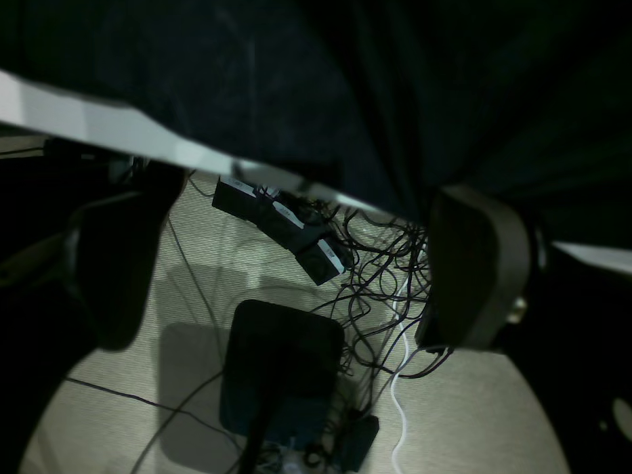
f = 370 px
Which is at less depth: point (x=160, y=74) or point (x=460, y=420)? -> Point (x=160, y=74).
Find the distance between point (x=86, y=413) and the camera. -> 1068 mm.
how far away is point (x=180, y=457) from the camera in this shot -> 1065 mm.
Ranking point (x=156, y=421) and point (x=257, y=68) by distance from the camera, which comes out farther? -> Point (x=156, y=421).
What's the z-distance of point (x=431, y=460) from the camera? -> 964 mm.
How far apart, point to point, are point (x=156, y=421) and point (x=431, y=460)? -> 762 mm.
